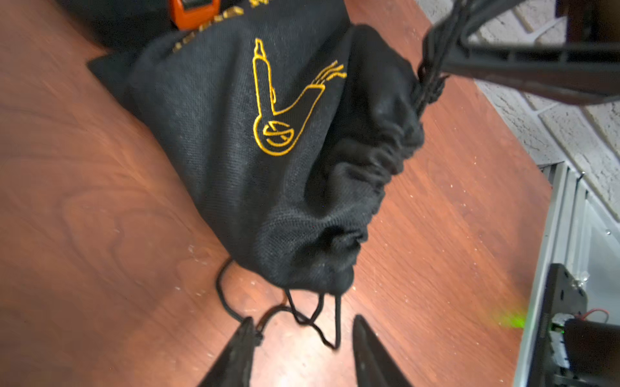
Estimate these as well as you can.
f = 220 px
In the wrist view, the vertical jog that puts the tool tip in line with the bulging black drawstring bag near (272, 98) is 7.8 centimetres up.
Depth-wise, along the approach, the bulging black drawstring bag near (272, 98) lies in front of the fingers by 10.3 centimetres.
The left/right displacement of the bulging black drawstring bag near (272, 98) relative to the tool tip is 2.3 centimetres to the left.
